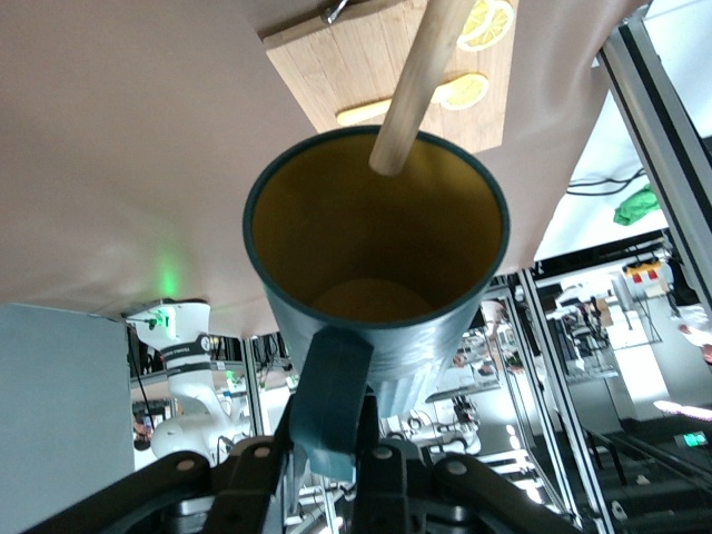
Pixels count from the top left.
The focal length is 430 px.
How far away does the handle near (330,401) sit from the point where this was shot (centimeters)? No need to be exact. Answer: about 11 centimeters
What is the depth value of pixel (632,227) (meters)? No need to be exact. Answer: about 1.41 meters
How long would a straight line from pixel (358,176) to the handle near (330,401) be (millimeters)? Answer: about 89 millimeters
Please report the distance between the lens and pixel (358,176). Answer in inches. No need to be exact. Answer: about 7 inches
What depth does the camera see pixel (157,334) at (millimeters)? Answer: about 1115 millimeters
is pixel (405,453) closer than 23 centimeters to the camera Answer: yes
